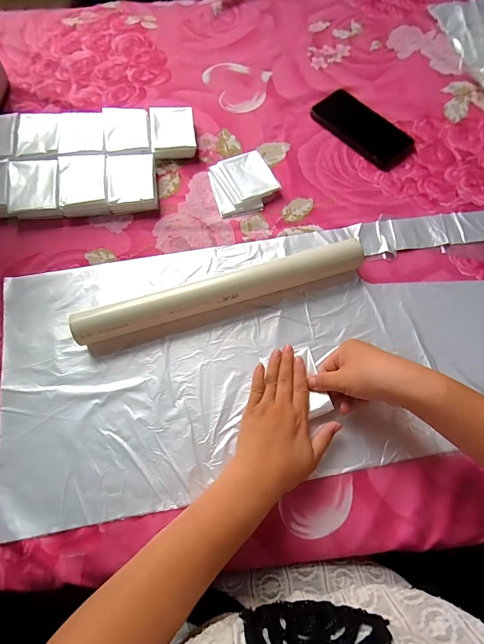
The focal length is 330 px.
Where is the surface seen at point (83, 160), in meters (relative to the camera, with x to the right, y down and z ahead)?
(-0.226, -0.231, 0.471)

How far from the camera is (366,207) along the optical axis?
47.1 centimetres

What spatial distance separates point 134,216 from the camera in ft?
1.540

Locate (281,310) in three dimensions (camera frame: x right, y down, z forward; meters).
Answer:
(0.050, -0.014, 0.419)

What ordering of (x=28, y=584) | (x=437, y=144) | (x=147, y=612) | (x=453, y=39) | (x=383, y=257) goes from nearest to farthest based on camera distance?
(x=147, y=612) → (x=28, y=584) → (x=383, y=257) → (x=437, y=144) → (x=453, y=39)

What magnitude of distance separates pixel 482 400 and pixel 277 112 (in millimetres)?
509

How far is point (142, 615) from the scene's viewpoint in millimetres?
240

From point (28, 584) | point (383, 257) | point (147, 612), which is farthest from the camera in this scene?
point (383, 257)

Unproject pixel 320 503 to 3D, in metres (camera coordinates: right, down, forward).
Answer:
(0.082, 0.190, 0.345)

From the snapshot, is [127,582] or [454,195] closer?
[127,582]

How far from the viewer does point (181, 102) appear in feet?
1.799

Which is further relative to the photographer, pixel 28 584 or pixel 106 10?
pixel 106 10

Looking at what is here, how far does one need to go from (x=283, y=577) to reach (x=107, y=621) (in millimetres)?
174

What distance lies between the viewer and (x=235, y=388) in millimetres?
386

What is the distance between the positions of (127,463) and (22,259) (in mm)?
305

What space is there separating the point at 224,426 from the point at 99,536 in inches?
6.44

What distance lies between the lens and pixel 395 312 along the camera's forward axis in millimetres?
416

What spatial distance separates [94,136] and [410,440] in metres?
0.583

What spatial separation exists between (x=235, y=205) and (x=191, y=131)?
0.142m

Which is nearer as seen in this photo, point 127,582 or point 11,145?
point 127,582

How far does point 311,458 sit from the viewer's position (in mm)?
328

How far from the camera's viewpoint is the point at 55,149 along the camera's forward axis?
18.61 inches

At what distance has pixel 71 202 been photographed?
449mm
